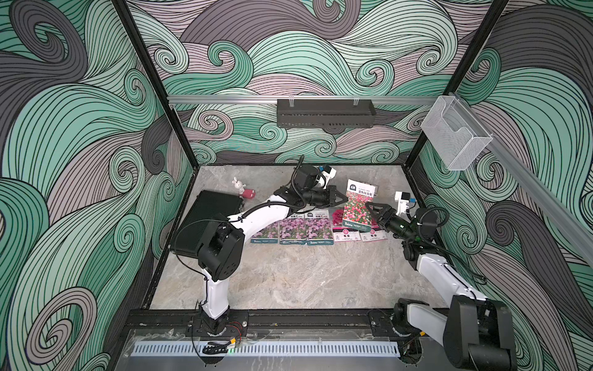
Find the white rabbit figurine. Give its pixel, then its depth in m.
(238, 184), 1.047 m
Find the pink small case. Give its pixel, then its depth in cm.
(247, 193), 110.2 cm
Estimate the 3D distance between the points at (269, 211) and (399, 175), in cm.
88.5
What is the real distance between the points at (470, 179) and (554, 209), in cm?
31.2
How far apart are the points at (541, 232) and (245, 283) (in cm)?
91.7
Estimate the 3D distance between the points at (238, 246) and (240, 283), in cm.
43.0
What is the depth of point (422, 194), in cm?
115.8
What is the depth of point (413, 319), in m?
0.617
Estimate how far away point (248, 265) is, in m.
0.881
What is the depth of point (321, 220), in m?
1.003
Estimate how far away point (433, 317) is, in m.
0.544
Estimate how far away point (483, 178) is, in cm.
79.3
